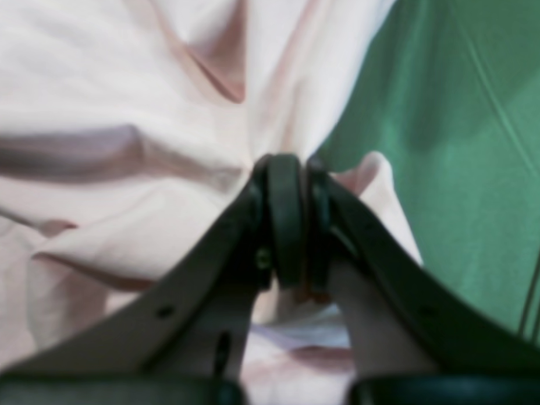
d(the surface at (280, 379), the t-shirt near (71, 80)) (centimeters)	21
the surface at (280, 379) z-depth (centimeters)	16
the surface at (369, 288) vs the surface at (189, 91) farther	surface at (189, 91)
